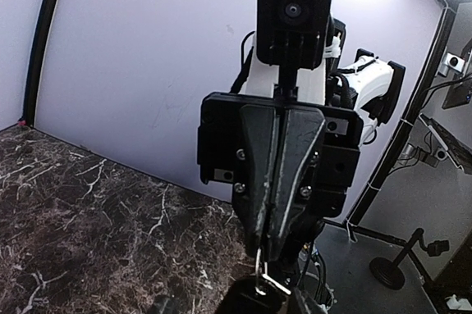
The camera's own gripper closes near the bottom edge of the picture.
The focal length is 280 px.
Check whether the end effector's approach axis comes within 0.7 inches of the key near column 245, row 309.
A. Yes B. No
A
